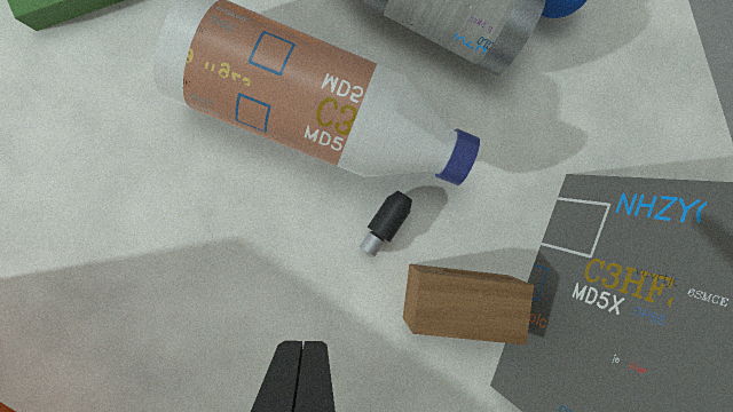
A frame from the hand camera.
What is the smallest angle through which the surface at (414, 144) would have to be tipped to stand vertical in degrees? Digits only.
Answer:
58
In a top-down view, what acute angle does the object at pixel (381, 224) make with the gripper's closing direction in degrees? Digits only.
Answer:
56
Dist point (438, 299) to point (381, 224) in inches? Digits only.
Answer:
2.1
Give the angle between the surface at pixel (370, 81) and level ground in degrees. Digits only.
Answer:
27
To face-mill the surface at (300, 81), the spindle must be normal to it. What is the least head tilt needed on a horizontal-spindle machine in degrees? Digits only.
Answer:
88
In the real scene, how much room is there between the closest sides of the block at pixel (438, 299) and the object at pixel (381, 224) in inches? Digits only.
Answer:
0.8
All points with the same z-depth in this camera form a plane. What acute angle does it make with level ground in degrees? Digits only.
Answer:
5
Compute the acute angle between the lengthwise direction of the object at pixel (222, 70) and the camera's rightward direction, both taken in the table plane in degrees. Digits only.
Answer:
21
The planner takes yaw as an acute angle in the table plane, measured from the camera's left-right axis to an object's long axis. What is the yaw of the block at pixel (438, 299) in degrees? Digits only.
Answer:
7
